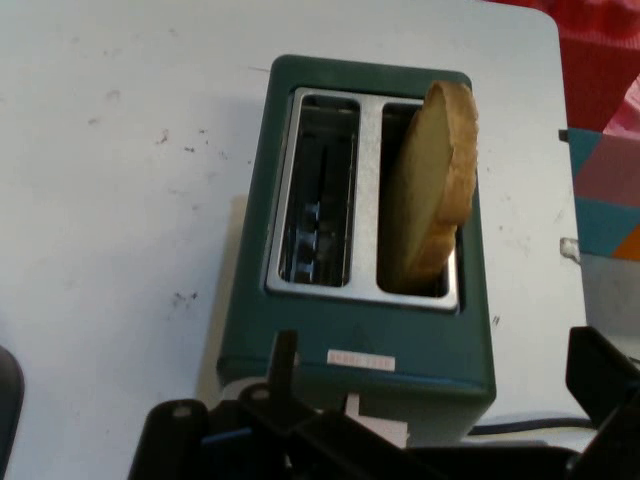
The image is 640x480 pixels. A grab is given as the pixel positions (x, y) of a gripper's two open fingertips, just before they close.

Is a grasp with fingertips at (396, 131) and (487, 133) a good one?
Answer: Yes

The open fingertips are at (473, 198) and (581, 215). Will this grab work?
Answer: No

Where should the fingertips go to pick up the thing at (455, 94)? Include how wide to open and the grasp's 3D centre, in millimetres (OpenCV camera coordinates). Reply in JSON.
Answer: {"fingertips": [[406, 155], [484, 161]], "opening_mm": 40, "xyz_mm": [64, -42, 312]}

